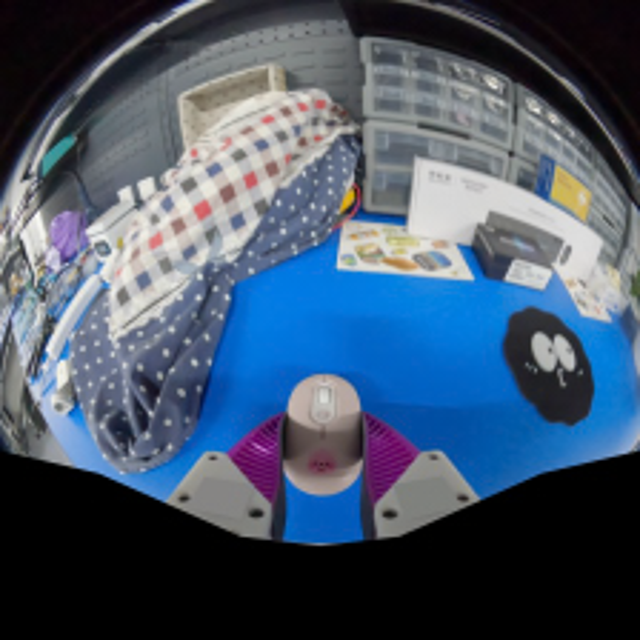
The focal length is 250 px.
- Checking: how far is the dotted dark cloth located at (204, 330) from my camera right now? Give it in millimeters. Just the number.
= 254
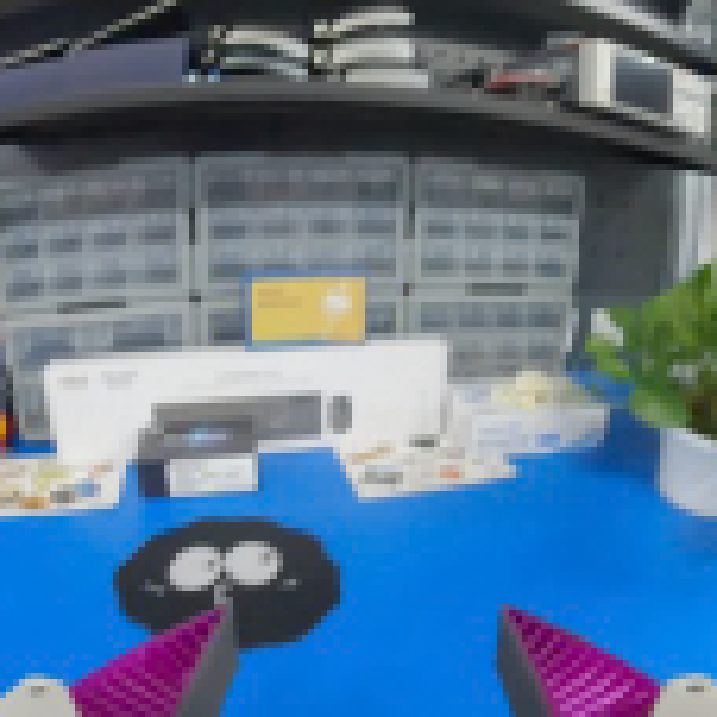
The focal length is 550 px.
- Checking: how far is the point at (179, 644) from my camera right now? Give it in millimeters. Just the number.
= 119
